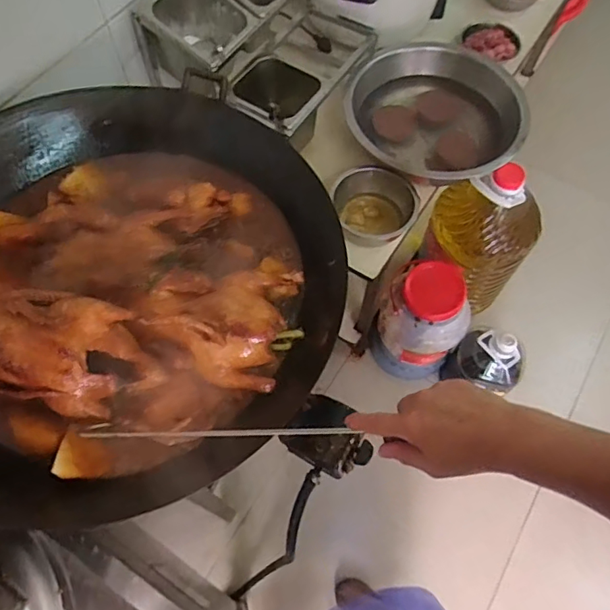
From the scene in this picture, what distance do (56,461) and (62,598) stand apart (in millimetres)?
205

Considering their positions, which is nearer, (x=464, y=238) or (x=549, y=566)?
(x=549, y=566)

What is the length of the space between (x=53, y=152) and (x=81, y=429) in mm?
479

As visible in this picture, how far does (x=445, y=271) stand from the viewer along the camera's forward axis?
47.77 inches

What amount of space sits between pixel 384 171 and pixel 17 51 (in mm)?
709

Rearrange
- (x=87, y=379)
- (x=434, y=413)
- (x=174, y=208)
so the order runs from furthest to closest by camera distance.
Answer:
(x=174, y=208)
(x=87, y=379)
(x=434, y=413)

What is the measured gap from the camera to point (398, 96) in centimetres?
126.5

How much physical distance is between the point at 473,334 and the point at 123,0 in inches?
42.70

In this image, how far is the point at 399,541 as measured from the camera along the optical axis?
135.6 cm

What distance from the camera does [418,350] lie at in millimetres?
1348

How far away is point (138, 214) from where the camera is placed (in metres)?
0.774

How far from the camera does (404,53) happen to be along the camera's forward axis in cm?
112.3

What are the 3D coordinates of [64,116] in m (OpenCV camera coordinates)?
(-0.390, -0.306, 0.831)

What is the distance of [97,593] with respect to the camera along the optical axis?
0.658 m

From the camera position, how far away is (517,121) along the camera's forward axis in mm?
1091

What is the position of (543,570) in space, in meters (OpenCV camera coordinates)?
(0.577, 0.643, 1.244)

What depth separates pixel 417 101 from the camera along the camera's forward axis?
4.092 feet

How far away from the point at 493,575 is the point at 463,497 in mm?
209

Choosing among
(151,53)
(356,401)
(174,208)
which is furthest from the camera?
(356,401)

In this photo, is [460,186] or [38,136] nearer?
[38,136]

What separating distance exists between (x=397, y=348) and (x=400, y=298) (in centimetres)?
16.2

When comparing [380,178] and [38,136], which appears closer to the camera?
[38,136]

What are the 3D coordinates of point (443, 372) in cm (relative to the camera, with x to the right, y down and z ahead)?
(41.4, 20.2, 153.1)
